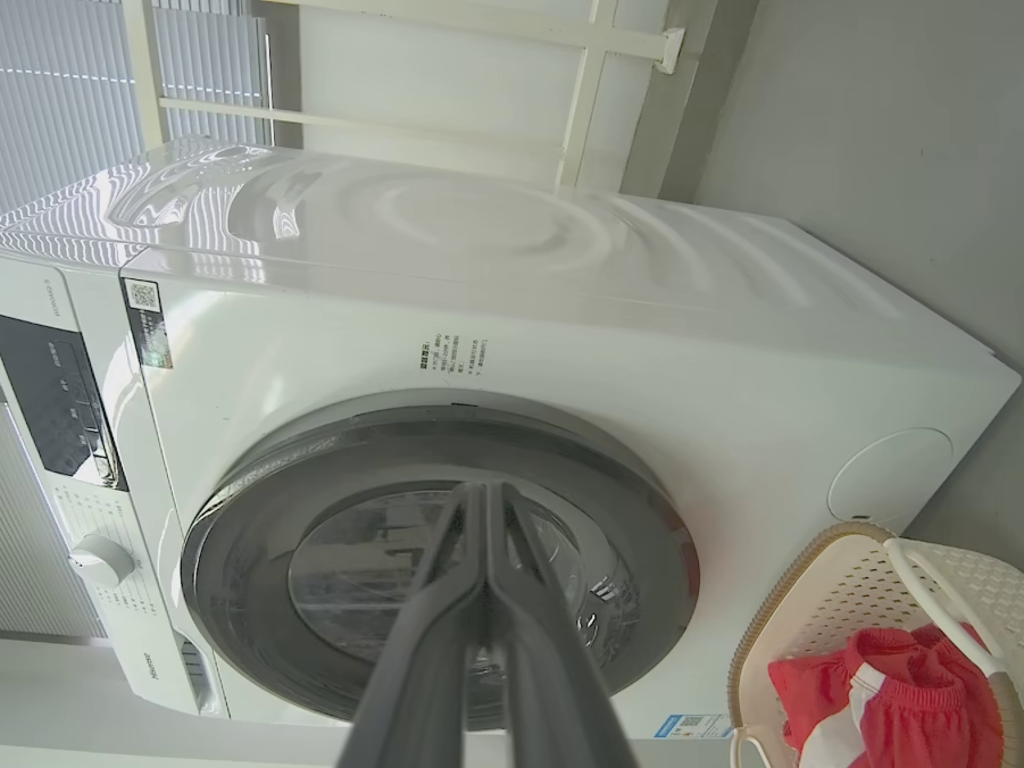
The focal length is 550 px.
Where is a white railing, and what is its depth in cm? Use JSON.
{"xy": [591, 35], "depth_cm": 93.8}
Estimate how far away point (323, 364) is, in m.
0.392
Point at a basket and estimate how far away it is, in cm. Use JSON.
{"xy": [870, 581], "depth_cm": 46.0}
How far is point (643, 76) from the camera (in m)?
1.016
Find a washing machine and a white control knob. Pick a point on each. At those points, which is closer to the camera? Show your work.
Washing machine: pixel (309, 336), depth ≈ 38.1 cm
White control knob: pixel (101, 560), depth ≈ 51.3 cm
Comparison: 38.1 < 51.3
Answer: washing machine
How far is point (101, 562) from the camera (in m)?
0.514
